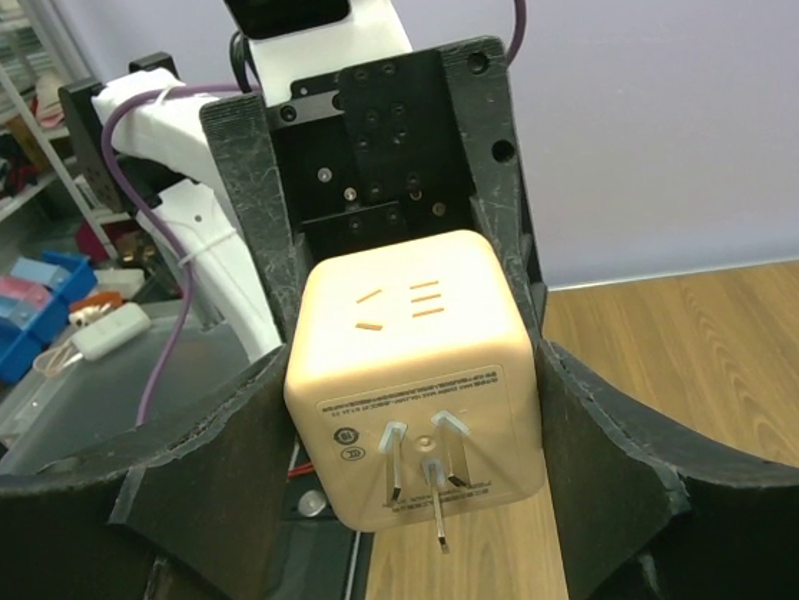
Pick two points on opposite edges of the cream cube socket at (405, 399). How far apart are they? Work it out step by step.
Real span ≈ 5.4 cm
Endpoints: (297, 424), (534, 371)
Apparent span = √((534 - 297)² + (424 - 371)²) = 243 px
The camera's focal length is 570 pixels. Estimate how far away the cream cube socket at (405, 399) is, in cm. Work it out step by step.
Distance = focal length × real span / apparent span = 570 × 5.4 / 243 = 12.7 cm
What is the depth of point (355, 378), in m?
0.122
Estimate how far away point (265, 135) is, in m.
0.194
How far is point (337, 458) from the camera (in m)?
0.130
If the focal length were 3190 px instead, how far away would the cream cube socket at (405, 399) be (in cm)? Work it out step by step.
Distance = focal length × real span / apparent span = 3190 × 5.4 / 243 = 70.9 cm
